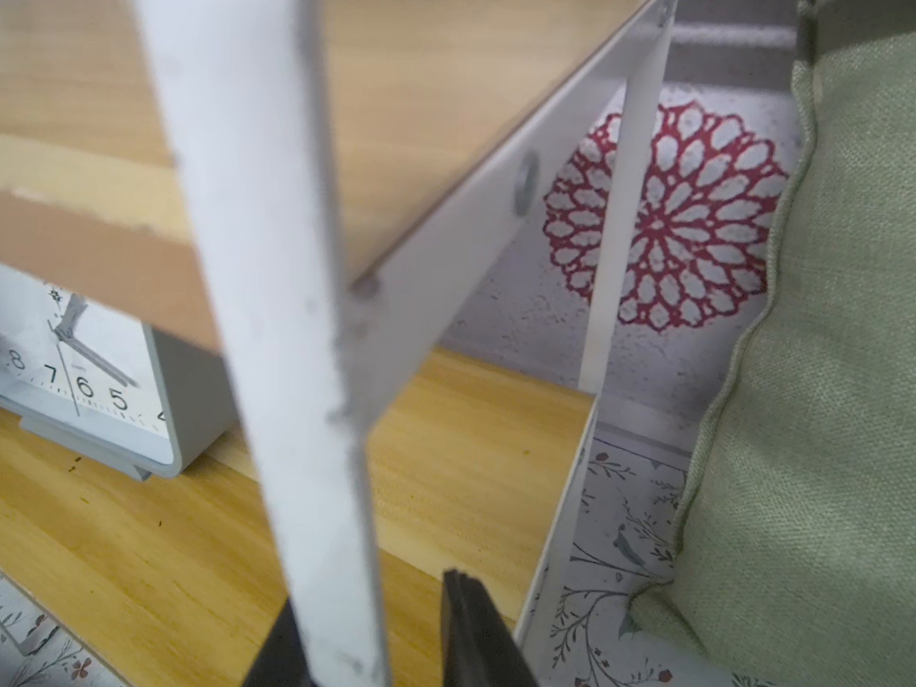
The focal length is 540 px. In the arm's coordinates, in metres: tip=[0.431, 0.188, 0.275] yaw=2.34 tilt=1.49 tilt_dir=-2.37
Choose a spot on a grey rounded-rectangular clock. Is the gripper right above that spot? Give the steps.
Grey rounded-rectangular clock: pixel (106, 385)
Spot straight below the gripper: below the picture
Error right in the picture ≈ -0.128 m
Error up in the picture ≈ 0.128 m
Picture right, in the arm's axes = (cos(yaw), sin(yaw)) = (cos(2.34), sin(2.34)) = (-0.696, 0.718)
Picture up, in the arm's axes = (-sin(yaw), cos(yaw)) = (-0.718, -0.696)
Move = error right · picture right + error up · picture up = -0.128 · (-0.696, 0.718) + 0.128 · (-0.718, -0.696) = (-0.003, -0.181) m
Goal = tip + move = (0.431, 0.188) + (-0.003, -0.181) = (0.428, 0.007) m
Length of the move = √((-0.003)² + (-0.181)²) = 0.181 m
Lined up (within 0.02 m)? 0.181 ≥ 0.02, so no
